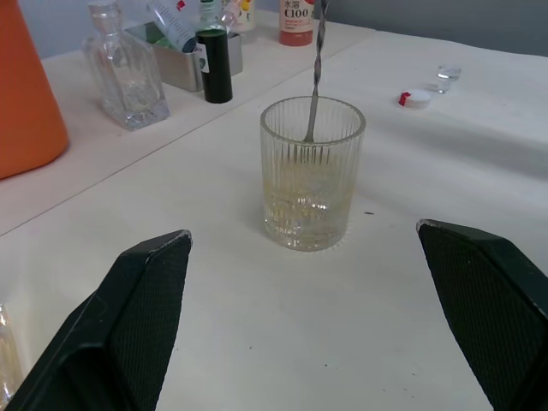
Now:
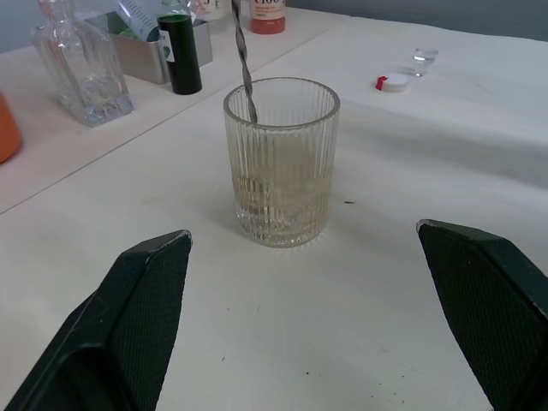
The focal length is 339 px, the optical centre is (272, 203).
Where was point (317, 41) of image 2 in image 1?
[343, 54]
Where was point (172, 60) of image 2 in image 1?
[207, 71]
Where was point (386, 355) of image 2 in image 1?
[397, 355]
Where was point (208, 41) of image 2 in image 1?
[239, 52]
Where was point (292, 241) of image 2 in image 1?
[315, 245]
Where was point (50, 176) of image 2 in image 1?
[93, 175]
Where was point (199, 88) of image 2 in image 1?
[230, 97]
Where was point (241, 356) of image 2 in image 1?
[265, 347]
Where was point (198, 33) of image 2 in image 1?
[231, 46]
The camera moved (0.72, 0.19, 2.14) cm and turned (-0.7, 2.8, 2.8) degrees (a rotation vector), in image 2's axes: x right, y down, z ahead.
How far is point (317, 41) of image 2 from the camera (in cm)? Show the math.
In image 1: (343, 54)
Lens distortion: small
Corrected for the turn = (343, 54) rotated by (0.7, -2.8, -2.8) degrees = (319, 47)
Shift in y = 47 - 41 = 6 px, too small to triangulate
Depth by eye: about 56.4 cm
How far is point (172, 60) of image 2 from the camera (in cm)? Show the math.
In image 1: (207, 71)
Lens distortion: small
Corrected for the turn = (207, 71) rotated by (0.7, -2.8, -2.8) degrees = (183, 69)
Shift in x = 183 - 172 = 11 px
Pixels from centre = 183 - 272 = -89 px
Depth = (focal length * move right - pixels from centre * move ahead) / shift = (339 * 0.72 - (-89) * 2.14) / 11 = (244.08 - (-190.46)) / 11 = 434.54 / 11 = 39.5 cm
